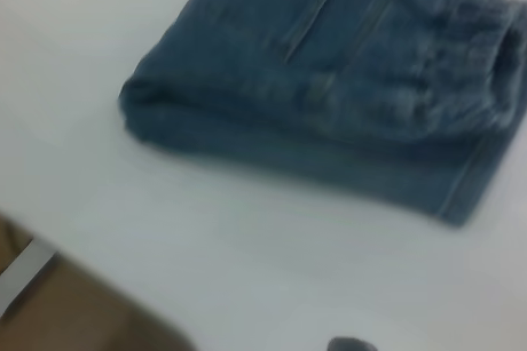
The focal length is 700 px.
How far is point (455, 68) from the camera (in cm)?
45.3
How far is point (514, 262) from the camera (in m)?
0.432
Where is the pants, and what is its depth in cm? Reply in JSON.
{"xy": [345, 56], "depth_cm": 50.3}
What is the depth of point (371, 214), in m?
0.461
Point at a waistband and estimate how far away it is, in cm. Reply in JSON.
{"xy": [482, 46], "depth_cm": 44.9}
